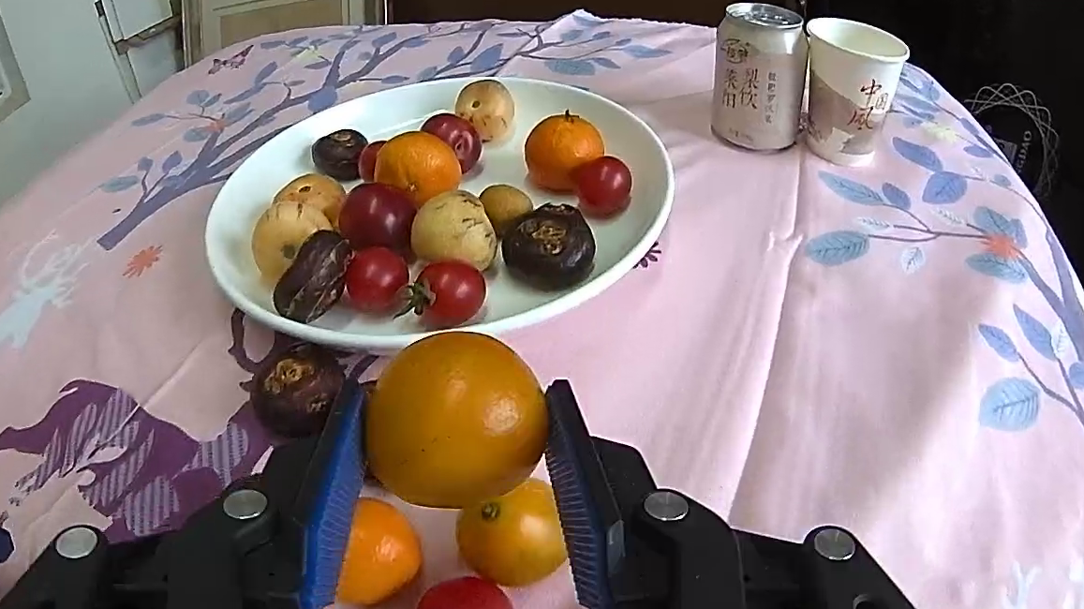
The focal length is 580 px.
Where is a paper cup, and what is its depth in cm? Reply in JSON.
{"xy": [857, 62], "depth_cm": 26.8}
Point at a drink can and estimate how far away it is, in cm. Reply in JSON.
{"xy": [764, 50], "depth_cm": 30.4}
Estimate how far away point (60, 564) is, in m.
0.058
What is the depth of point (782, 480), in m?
0.171
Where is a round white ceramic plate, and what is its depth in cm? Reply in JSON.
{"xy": [389, 112], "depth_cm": 40.3}
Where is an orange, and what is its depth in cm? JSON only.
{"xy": [456, 413], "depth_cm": 10.3}
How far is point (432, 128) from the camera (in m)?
0.333
